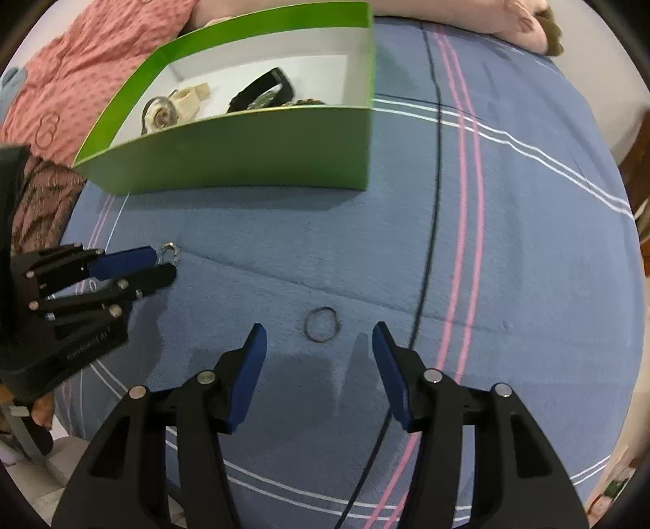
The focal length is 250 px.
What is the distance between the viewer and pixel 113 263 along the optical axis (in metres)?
0.131

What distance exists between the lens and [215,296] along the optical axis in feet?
0.524

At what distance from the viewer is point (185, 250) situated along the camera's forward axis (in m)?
0.173

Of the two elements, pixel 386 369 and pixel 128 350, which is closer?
pixel 386 369

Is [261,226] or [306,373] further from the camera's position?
[261,226]

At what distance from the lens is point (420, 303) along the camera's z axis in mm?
142

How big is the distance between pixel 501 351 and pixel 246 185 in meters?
0.216

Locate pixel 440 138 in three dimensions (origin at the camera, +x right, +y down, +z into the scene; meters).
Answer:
(0.097, -0.104, 0.169)

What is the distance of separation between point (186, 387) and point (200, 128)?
128mm

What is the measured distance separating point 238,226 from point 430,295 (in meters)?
0.136

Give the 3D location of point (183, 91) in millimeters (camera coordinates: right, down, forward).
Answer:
(-156, -198, 201)

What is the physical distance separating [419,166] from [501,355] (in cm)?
14.4

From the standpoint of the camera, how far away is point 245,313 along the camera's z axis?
0.154 m

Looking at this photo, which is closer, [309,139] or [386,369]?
[386,369]

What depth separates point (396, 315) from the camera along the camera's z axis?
0.142 metres

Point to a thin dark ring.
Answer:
(320, 324)

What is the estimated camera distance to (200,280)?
0.539 feet

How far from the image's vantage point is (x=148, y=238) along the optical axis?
0.182 m
